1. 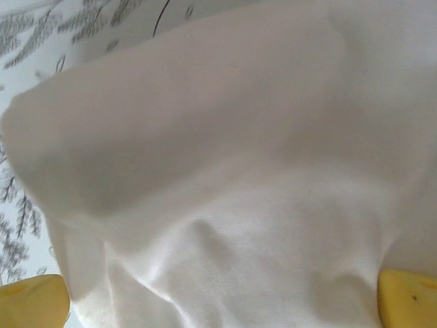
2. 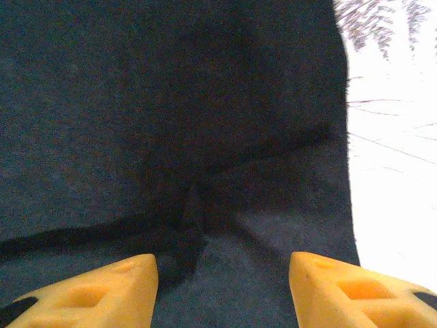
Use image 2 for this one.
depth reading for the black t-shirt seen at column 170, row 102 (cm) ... 10
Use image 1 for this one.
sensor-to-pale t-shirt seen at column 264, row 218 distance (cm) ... 10
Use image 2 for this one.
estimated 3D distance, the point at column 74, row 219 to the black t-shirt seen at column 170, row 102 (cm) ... 6
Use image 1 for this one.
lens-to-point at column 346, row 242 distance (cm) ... 9
